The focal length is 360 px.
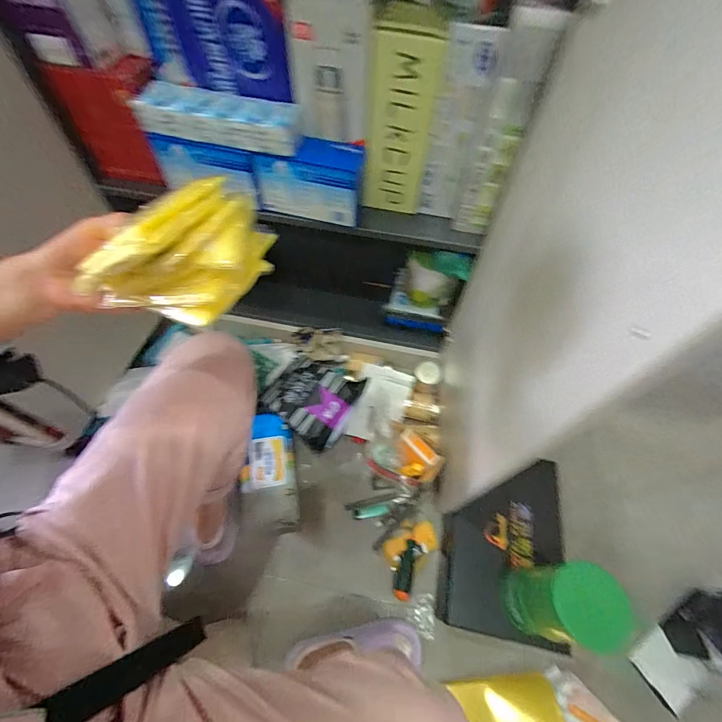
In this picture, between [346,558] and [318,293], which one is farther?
[318,293]

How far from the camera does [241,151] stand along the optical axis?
1.930 ft

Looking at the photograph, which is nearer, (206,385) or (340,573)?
(206,385)

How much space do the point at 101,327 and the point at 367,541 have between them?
28.54 inches

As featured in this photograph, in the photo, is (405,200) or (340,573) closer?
(405,200)

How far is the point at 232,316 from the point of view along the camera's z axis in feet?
3.218

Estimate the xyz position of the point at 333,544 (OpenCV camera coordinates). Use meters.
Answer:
(-0.060, 0.404, 0.784)

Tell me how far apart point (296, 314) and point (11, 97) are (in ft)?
2.185

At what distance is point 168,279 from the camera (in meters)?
0.271

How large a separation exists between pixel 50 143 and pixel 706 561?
63.54 inches

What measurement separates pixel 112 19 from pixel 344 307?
661 millimetres

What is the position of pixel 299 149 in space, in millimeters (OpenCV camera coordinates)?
(-99, -341, 575)

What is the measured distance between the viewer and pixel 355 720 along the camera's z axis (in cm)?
29.2

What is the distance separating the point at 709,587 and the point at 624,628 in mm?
493

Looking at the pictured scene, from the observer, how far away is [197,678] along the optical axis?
15.36 inches

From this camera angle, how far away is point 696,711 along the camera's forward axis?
78.3cm

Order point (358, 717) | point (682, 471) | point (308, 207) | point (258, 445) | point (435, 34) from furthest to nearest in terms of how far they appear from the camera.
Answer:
point (682, 471) → point (258, 445) → point (308, 207) → point (435, 34) → point (358, 717)

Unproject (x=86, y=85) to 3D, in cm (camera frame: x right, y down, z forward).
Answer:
(-43.7, -43.8, 57.1)

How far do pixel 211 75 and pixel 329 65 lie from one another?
198mm

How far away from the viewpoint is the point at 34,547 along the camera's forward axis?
0.402 metres

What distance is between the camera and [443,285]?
814mm

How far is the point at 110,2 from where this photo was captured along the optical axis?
1.673 ft

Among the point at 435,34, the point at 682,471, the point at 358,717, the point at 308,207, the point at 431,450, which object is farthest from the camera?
the point at 682,471
